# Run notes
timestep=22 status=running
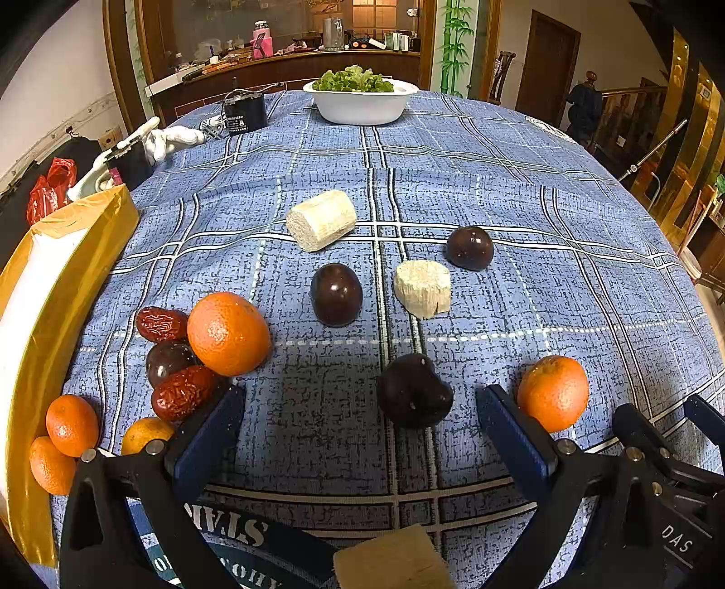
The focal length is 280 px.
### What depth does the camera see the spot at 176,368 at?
The camera is separated from the spot at 176,368 by 9.5 centimeters.

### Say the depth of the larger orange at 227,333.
The depth of the larger orange at 227,333 is 9.4 centimeters.

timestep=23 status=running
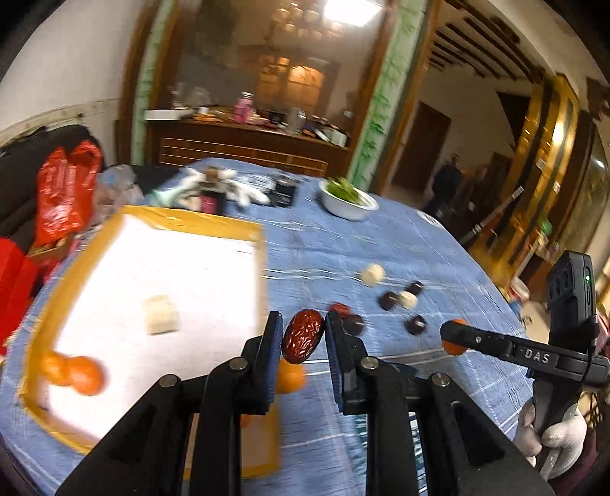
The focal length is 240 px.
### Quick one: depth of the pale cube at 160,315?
The camera sees the pale cube at 160,315 at a depth of 18.0 centimeters.

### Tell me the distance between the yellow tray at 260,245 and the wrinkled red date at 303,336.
In the real scene, the yellow tray at 260,245 and the wrinkled red date at 303,336 are separated by 21.5 centimeters, point to point.

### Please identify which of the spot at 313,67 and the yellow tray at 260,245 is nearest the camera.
The nearer to the camera, of the spot at 313,67 and the yellow tray at 260,245, is the yellow tray at 260,245.

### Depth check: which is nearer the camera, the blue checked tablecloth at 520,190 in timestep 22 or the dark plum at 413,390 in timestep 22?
Out of the blue checked tablecloth at 520,190 in timestep 22 and the dark plum at 413,390 in timestep 22, closest to the camera is the dark plum.

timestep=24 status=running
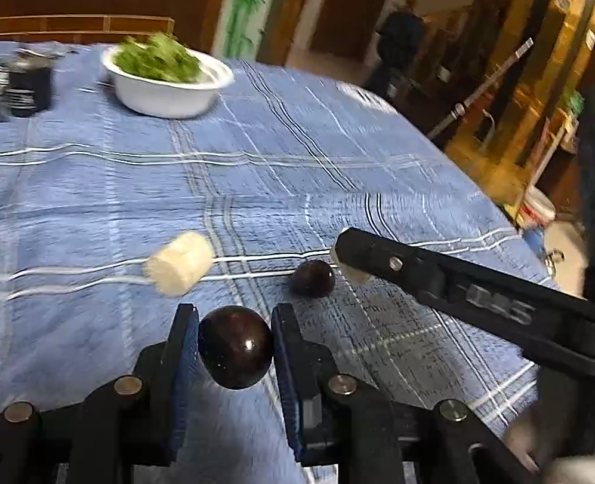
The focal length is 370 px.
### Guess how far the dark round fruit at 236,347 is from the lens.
The distance from the camera to the dark round fruit at 236,347 is 11.1 centimeters.

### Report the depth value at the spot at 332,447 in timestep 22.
The distance from the camera to the spot at 332,447 in timestep 22 is 9.7 centimeters.

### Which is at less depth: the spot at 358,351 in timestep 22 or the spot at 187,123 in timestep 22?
The spot at 358,351 in timestep 22 and the spot at 187,123 in timestep 22 differ in depth, and the closer of them is the spot at 358,351 in timestep 22.

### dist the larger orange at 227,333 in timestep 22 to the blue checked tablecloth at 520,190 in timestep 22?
The Euclidean distance from the larger orange at 227,333 in timestep 22 to the blue checked tablecloth at 520,190 in timestep 22 measures 23.9 centimeters.

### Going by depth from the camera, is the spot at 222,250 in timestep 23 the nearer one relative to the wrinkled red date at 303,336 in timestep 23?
no

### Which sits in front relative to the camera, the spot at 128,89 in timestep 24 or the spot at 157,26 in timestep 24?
Looking at the spot at 128,89 in timestep 24 and the spot at 157,26 in timestep 24, what sits nearer the lens is the spot at 128,89 in timestep 24.

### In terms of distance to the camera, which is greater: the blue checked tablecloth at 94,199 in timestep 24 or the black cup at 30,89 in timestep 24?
Comparing how far the blue checked tablecloth at 94,199 in timestep 24 and the black cup at 30,89 in timestep 24 are from the camera, the farther is the black cup.

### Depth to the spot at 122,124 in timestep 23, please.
The distance from the camera to the spot at 122,124 in timestep 23 is 96.3 centimeters.

